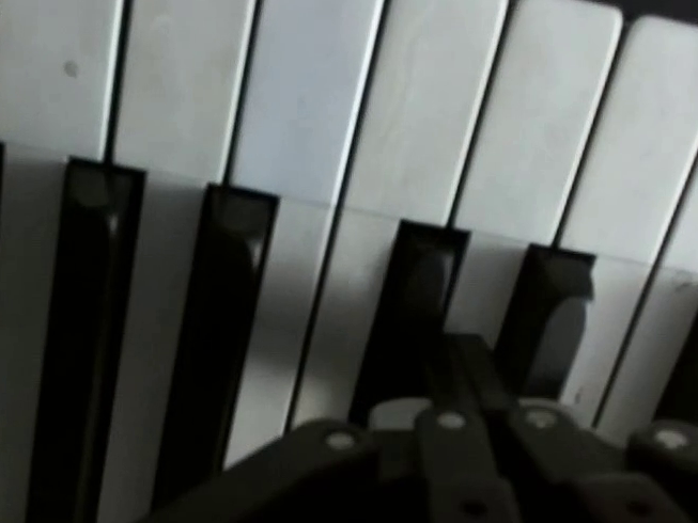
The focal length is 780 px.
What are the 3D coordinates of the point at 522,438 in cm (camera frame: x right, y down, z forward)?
(2.7, 2.8, 12.3)

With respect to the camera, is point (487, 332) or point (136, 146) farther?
point (487, 332)

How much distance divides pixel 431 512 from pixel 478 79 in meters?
0.09

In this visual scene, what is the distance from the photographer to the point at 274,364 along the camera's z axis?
170mm

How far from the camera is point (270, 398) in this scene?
6.79 inches

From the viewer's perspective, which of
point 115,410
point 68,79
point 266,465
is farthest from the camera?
point 115,410

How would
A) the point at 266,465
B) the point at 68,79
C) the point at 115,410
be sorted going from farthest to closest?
the point at 115,410, the point at 68,79, the point at 266,465

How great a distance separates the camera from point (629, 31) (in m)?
0.16

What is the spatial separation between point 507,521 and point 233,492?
36mm

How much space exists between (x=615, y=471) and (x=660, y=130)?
0.08 m

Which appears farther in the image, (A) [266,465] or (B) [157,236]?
(B) [157,236]

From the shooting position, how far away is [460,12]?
15.2 centimetres

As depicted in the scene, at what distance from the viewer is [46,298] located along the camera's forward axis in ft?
0.53

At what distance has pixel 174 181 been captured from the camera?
0.15 meters

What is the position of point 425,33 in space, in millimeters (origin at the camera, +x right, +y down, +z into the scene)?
(14, -43, 153)

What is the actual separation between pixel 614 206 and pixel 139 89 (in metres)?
0.10

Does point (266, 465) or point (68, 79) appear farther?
point (68, 79)

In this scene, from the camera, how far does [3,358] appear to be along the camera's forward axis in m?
0.16

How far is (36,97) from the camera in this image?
14.8 centimetres

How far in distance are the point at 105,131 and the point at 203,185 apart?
0.070ft

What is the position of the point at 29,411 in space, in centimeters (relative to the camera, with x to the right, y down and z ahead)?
(-7.1, 3.3, 16.8)

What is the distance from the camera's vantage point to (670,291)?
0.575 feet

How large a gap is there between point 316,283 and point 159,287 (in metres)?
0.03
